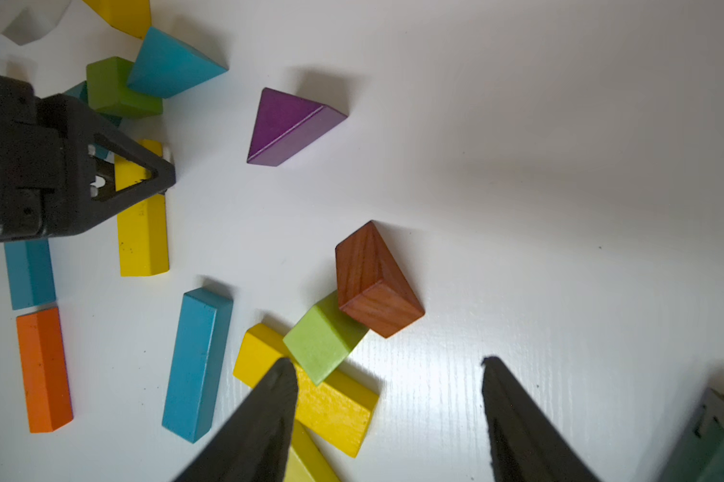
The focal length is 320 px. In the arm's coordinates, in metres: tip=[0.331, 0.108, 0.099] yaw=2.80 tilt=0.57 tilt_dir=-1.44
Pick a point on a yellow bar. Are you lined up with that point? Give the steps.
Yellow bar: at (336, 405)
Where the gripper would land: (427, 298)
Gap right in the image ≈ -0.049 m
Gap up in the image ≈ -0.058 m
Image right, in the arm's axes = (cos(yaw), sin(yaw)) = (cos(2.80), sin(2.80)) = (-0.942, 0.335)
Image up, in the arm's axes = (-sin(yaw), cos(yaw)) = (-0.335, -0.942)
Move = gap right * image right + gap up * image up = -0.049 * (-0.942, 0.335) + (-0.058) * (-0.335, -0.942) = (0.066, 0.038) m
New position = tip + move = (0.331, 0.108) + (0.066, 0.038) = (0.397, 0.146) m
Length of the move = sqrt(0.066^2 + 0.038^2) = 0.076 m
Lined up (within 0.02 m)? 0.076 >= 0.02, so no
